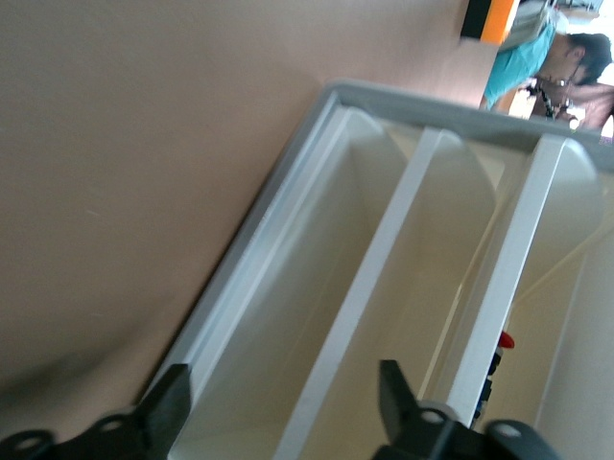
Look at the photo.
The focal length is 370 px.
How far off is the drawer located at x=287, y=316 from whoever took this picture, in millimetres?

283

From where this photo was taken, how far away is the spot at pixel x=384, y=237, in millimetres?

227

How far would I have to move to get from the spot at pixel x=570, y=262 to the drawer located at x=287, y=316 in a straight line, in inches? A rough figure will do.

9

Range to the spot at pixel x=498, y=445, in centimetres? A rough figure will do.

9

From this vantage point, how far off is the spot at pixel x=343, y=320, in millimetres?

212

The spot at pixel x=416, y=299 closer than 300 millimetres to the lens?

no

